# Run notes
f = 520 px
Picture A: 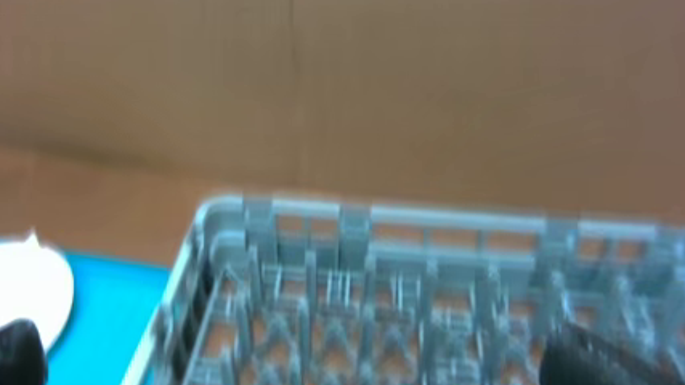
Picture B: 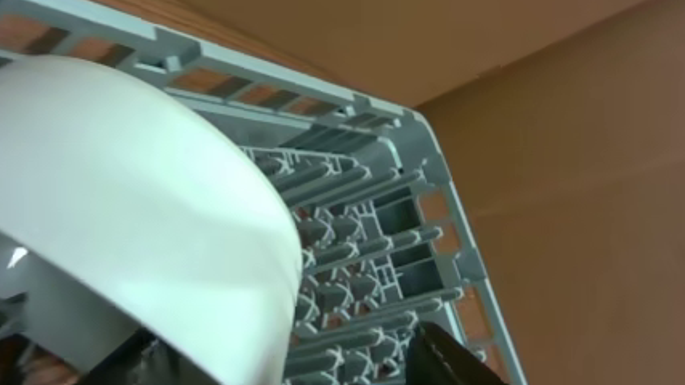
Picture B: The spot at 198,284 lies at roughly 99 millimetres from the camera.
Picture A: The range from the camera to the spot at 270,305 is 525 millimetres.
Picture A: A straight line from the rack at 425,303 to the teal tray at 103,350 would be 310 millimetres long.
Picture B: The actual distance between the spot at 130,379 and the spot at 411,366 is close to 48 millimetres.
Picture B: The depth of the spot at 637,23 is 650 millimetres.
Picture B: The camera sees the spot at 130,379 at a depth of 70 millimetres.
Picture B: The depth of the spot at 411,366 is 95 millimetres.
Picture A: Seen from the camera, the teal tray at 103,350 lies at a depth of 486 millimetres.
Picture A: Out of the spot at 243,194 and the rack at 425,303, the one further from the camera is the spot at 243,194.
